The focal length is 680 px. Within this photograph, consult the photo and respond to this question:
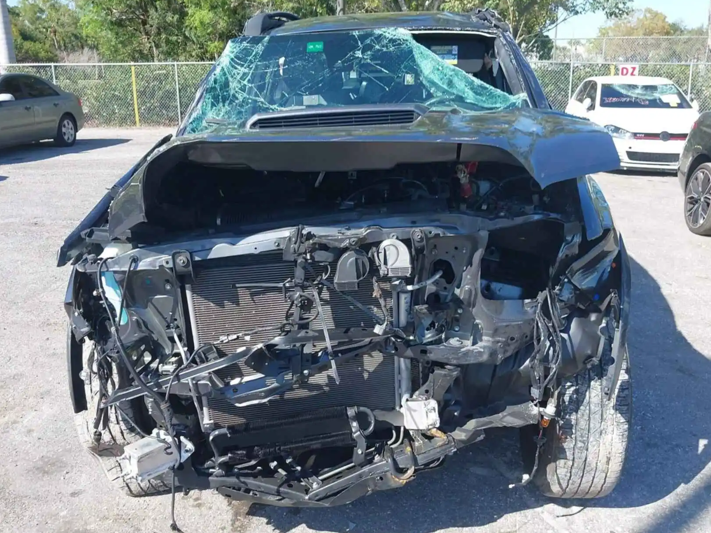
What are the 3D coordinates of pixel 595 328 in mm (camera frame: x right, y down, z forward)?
(904, 234, 2554)

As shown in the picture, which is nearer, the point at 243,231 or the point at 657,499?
the point at 243,231

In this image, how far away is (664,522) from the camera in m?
2.90

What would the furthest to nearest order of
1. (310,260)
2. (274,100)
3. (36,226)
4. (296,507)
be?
(36,226)
(274,100)
(296,507)
(310,260)

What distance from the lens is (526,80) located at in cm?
407

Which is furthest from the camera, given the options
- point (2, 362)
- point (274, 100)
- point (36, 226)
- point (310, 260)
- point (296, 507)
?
point (36, 226)

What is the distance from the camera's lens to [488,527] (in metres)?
2.90

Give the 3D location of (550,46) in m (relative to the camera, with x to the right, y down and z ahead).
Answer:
(8.49, -9.55, 29.74)

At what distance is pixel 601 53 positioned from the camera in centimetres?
2538

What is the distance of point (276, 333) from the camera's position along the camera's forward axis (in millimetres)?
2493

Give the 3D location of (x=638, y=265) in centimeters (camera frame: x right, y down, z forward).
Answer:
(262, -1, 626)

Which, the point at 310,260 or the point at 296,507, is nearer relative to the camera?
the point at 310,260

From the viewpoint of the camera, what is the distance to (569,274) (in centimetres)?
259

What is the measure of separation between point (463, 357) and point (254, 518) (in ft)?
4.24

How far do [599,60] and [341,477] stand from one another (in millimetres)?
24099

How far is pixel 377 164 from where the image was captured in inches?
97.6

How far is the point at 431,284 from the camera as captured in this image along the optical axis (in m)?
2.47

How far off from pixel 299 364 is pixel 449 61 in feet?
8.62

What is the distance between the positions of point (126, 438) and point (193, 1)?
66.9ft

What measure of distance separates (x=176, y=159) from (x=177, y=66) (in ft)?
56.5

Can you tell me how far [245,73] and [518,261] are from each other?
2103mm

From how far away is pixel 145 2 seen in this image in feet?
72.3

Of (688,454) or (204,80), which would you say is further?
(204,80)
